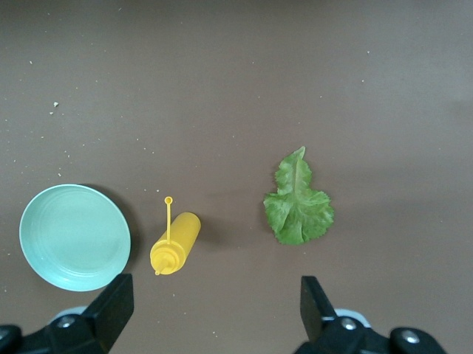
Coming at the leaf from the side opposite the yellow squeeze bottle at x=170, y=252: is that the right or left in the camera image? right
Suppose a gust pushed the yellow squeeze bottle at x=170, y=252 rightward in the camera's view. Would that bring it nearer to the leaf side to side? yes
